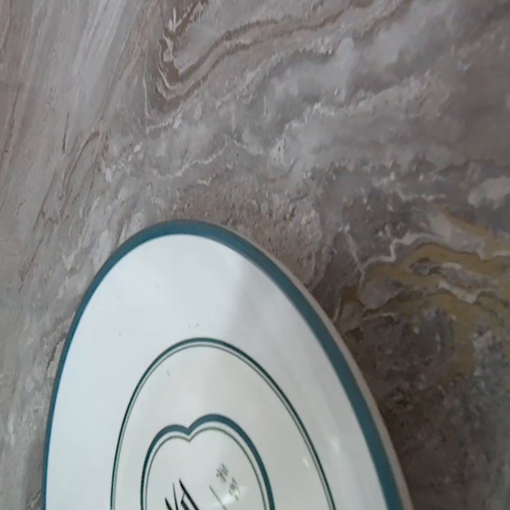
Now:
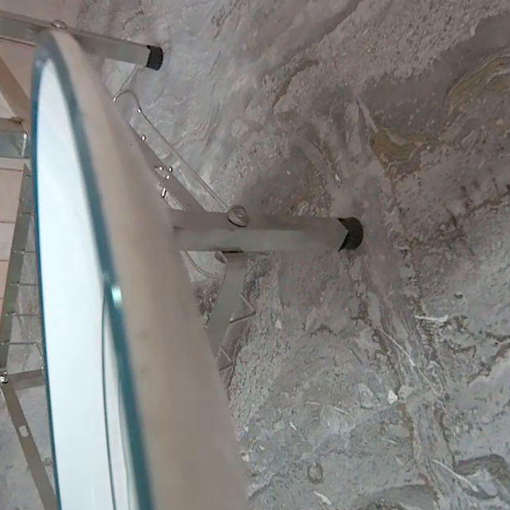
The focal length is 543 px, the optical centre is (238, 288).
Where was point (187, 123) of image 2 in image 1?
[3, 366]
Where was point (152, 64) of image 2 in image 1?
out of view
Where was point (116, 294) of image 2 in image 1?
moved
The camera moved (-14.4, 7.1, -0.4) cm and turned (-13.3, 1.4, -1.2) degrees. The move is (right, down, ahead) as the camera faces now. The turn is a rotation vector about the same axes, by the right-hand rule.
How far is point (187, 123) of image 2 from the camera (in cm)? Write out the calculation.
Match in image 1: (3, 366)
Lens distortion: small, but non-square pixels can throw off triangulation
Depth by eye ≈ 39.7 cm
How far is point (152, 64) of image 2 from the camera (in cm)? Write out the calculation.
Match in image 1: out of view, so can't triangulate
Depth by eye ≈ 41.9 cm
